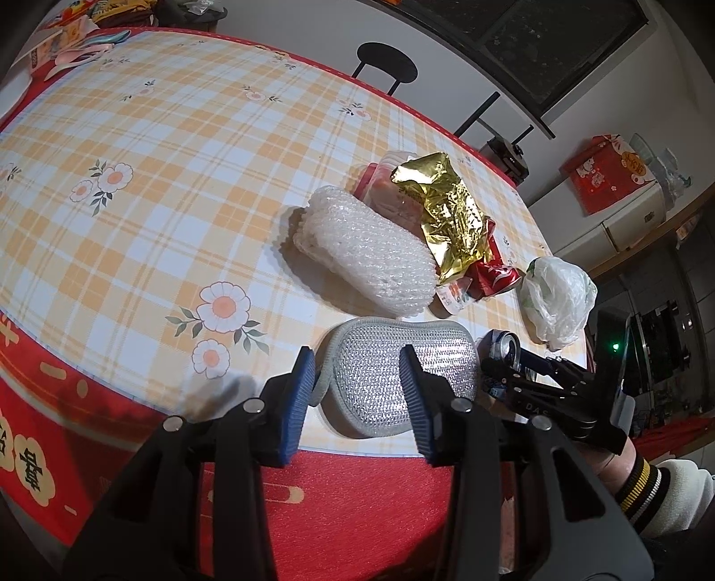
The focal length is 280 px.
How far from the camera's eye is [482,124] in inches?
49.70

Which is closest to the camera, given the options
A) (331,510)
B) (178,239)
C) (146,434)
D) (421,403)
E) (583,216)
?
(421,403)

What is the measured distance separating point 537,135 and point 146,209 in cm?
190.8

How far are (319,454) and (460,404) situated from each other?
0.444ft

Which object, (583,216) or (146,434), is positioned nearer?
(146,434)

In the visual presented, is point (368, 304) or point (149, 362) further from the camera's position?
point (368, 304)

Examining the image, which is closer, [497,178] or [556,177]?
[497,178]

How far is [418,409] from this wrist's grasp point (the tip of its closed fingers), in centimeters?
5.0

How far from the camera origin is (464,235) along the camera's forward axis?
10.13 inches

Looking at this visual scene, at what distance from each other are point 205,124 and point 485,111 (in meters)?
1.511

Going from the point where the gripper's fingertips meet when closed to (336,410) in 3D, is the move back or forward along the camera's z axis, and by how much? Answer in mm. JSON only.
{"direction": "forward", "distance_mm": 45}

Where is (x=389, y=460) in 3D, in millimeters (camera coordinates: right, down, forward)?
(25, 138, 186)

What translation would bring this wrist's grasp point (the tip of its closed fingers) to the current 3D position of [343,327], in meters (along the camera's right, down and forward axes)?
(-0.011, -0.004, 0.073)

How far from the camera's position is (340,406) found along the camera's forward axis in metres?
0.172

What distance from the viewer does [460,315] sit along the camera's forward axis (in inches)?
11.56

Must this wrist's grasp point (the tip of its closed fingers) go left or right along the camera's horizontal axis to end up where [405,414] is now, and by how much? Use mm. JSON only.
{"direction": "right", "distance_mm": 35}

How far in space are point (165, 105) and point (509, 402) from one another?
495 mm

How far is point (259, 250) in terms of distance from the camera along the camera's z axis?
0.695ft

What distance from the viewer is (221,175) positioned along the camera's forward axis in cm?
22.3

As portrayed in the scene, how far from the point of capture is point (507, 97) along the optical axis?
42.35 inches

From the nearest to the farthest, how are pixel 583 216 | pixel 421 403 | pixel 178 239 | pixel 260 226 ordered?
pixel 421 403 < pixel 178 239 < pixel 260 226 < pixel 583 216

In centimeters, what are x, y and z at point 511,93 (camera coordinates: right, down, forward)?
(84.0, -105.2, 105.1)

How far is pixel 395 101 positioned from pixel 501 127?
119.8cm

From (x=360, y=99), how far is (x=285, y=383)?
0.510 metres

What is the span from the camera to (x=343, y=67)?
99.8cm

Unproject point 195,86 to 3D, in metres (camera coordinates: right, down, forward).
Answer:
(-0.226, -0.278, 0.256)

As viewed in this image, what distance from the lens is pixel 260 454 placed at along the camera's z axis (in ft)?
0.193
